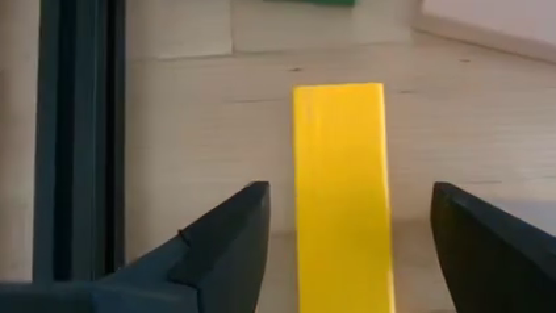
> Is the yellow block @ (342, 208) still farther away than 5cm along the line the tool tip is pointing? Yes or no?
no
